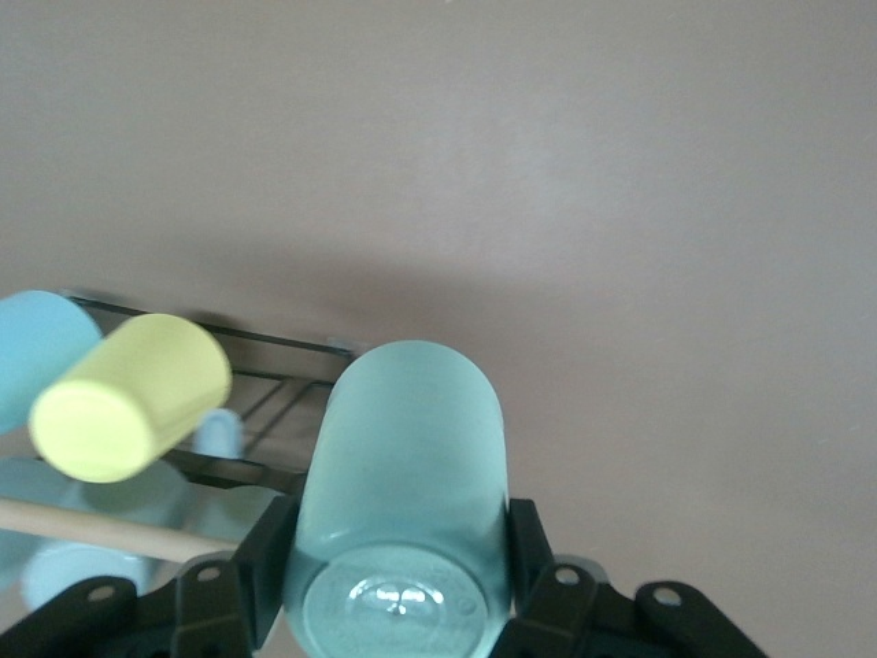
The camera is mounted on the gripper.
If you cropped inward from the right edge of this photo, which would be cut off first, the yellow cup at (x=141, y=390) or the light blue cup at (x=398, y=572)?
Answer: The light blue cup.
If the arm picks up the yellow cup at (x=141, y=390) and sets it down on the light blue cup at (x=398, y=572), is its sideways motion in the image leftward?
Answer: No.
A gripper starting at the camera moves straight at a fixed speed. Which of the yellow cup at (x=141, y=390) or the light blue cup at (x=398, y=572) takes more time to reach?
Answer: The yellow cup.
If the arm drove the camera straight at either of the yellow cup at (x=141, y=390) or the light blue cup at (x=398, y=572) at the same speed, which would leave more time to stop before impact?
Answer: The yellow cup.
